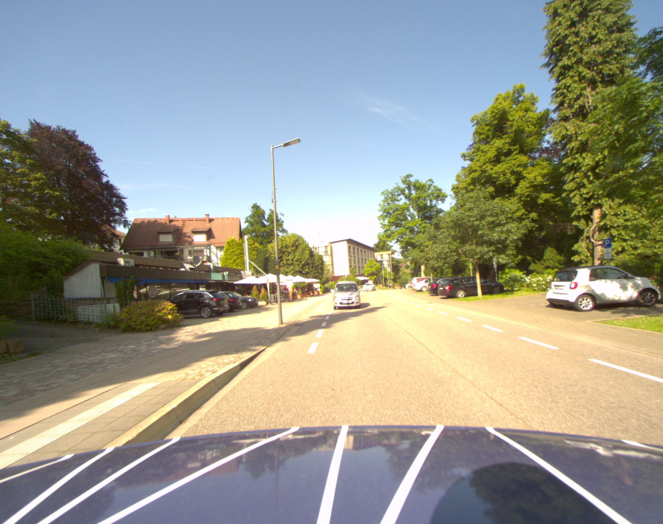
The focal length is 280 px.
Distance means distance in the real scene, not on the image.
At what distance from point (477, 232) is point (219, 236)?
46.1m

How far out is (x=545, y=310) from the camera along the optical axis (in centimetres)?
1074

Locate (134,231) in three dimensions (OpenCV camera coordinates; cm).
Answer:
(-3400, -499, 5118)

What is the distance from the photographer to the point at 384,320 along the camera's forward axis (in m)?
11.5

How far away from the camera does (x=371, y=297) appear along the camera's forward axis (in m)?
27.2

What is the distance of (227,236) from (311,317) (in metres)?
43.1

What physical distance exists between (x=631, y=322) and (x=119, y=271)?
21267 millimetres

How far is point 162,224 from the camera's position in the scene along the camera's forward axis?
53.6 m

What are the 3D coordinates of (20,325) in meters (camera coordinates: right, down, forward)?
(-11.32, 2.35, 10.68)

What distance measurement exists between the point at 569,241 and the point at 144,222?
63.6 m

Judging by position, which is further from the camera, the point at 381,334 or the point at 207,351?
the point at 381,334

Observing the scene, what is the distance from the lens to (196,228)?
52.8m

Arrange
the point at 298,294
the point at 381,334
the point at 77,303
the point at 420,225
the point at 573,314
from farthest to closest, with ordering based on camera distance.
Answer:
the point at 420,225
the point at 298,294
the point at 77,303
the point at 573,314
the point at 381,334

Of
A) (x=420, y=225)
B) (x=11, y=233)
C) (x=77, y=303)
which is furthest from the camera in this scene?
(x=420, y=225)

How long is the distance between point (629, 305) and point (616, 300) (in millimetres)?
575

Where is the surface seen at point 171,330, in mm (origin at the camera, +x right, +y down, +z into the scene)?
(-6288, 2758, 11226)

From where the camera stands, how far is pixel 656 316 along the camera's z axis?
7.83m

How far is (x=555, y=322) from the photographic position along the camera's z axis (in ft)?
28.2

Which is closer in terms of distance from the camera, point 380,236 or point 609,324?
point 609,324

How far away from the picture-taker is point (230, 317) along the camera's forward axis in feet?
53.5

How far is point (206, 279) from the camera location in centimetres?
2419

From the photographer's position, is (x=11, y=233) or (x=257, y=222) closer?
(x=11, y=233)

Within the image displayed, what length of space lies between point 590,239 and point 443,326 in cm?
2341
